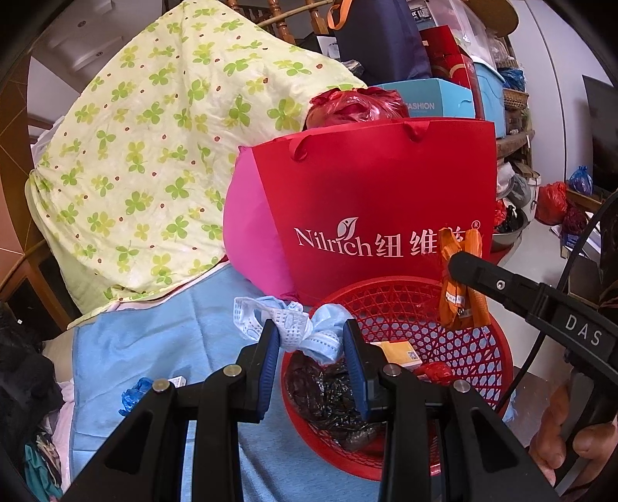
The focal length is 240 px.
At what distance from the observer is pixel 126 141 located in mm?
665

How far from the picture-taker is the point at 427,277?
0.993 ft

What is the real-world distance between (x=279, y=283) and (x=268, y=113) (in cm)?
46.3

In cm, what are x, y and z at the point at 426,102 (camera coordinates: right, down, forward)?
(27.4, -37.9, 40.5)

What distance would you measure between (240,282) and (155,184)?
59.9cm

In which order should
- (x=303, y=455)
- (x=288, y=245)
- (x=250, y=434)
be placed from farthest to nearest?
(x=288, y=245) > (x=250, y=434) > (x=303, y=455)

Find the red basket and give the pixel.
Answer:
(504,362)

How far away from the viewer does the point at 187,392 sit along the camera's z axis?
6.7 centimetres

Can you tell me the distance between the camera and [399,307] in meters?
0.30

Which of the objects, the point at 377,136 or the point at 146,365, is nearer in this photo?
the point at 377,136

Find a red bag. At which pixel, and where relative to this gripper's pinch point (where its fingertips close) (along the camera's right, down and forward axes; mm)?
(386,193), offset (87, -116, 119)

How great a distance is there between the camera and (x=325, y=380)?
20.7cm

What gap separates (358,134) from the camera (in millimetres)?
215

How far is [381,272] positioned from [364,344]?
240mm

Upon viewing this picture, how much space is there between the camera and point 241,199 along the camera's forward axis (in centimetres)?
53.0

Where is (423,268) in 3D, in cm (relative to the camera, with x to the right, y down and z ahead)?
(15.5, 0.4, 29.6)

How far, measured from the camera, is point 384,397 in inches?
2.66

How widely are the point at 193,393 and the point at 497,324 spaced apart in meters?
0.28

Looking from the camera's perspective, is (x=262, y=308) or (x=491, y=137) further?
(x=491, y=137)

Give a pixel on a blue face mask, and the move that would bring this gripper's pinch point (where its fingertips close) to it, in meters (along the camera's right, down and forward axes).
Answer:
(304,332), offset (-0.002, 0.000, -0.011)
